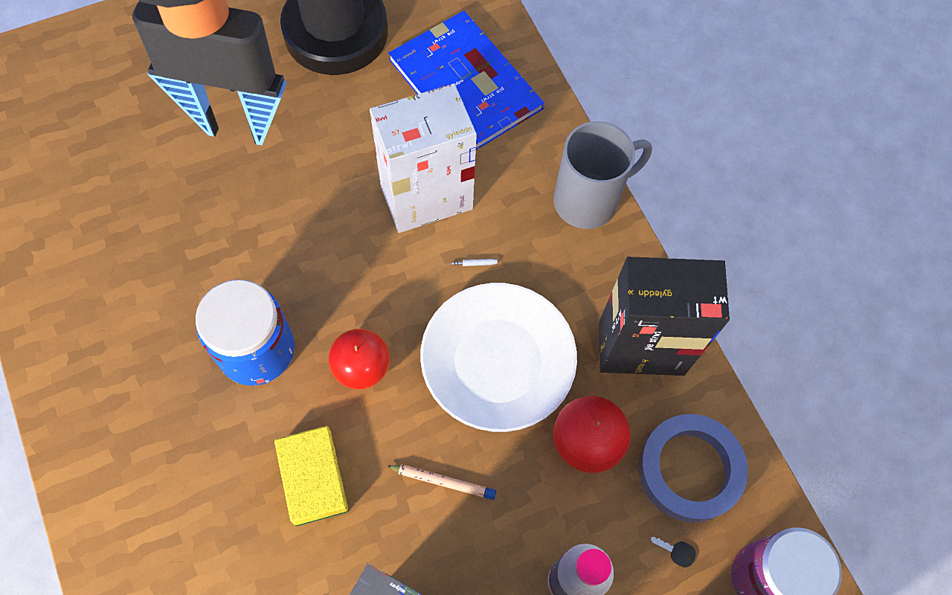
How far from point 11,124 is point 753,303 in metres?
1.332

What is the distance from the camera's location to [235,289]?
3.038 ft

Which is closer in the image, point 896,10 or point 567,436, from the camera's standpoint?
point 567,436

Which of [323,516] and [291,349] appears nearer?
[323,516]

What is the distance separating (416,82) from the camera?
1141 millimetres

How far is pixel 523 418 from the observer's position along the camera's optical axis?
3.205 ft

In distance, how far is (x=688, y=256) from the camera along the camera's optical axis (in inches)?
72.03

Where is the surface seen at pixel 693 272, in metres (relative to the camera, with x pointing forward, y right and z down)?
(0.870, 0.210, -0.024)

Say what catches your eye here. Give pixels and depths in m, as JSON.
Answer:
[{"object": "box", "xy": [425, 156], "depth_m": 0.940}, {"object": "jar", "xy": [245, 332], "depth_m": 0.909}]

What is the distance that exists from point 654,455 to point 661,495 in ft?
0.139

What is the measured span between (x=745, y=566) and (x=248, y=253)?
64.3 centimetres

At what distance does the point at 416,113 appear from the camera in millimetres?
942

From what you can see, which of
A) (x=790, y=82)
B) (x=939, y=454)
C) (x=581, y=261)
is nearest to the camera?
(x=581, y=261)

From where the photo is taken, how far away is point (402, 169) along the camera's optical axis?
0.946 m

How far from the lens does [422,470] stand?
962 mm

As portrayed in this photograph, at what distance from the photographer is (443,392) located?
0.987 m

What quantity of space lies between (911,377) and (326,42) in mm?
1287

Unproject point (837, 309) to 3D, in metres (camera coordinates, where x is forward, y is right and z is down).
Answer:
(1.795, 0.719, 0.023)
